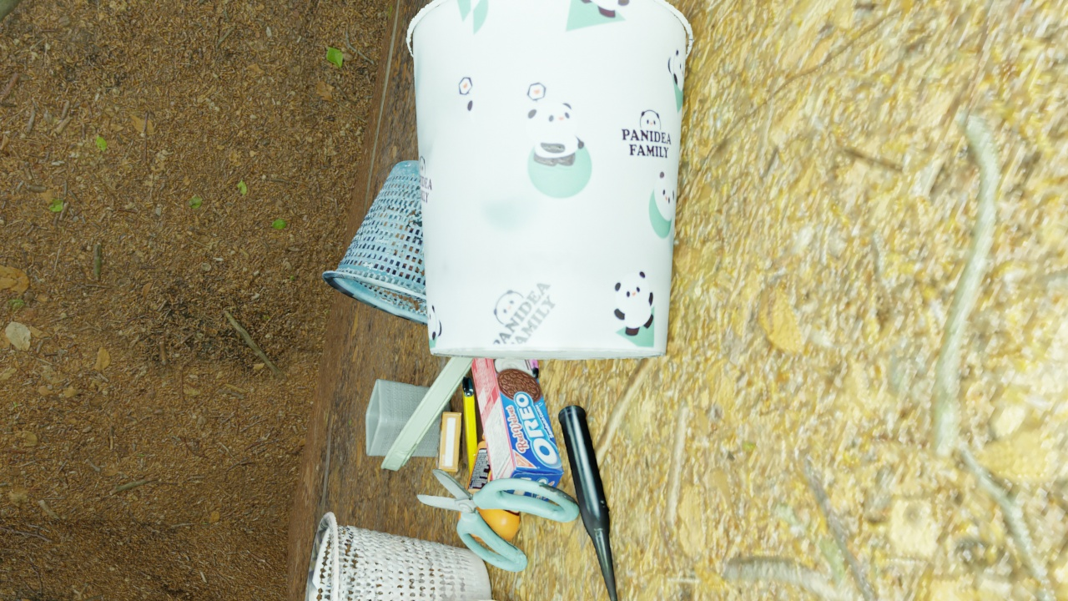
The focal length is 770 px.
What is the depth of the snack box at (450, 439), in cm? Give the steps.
Edge pixels: (451, 411), (447, 471)
Physical size across the line of sight ≈ 8.2 cm
Size in pixels = √((451 − 447)² + (471 − 411)²) = 60 px
Depth = focal length × physical size / size in pixels = 770 × 8.2 / 60 = 105.2 cm
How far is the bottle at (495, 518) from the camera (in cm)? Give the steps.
Edge pixels: (477, 448), (516, 534)
Physical size across the line of sight ≈ 10.5 cm
Size in pixels = √((516 − 477)² + (534 − 448)²) = 94 px
Depth = focal length × physical size / size in pixels = 770 × 10.5 / 94 = 86.0 cm
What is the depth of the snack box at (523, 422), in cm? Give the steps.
Edge pixels: (505, 358), (527, 478)
Physical size across the line of sight ≈ 13.2 cm
Size in pixels = √((527 − 505)² + (478 − 358)²) = 122 px
Depth = focal length × physical size / size in pixels = 770 × 13.2 / 122 = 83.3 cm
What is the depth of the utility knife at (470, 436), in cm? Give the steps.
Edge pixels: (464, 376), (469, 481)
Physical size across the line of sight ≈ 12.6 cm
Size in pixels = √((469 − 464)² + (481 − 376)²) = 105 px
Depth = focal length × physical size / size in pixels = 770 × 12.6 / 105 = 92.4 cm
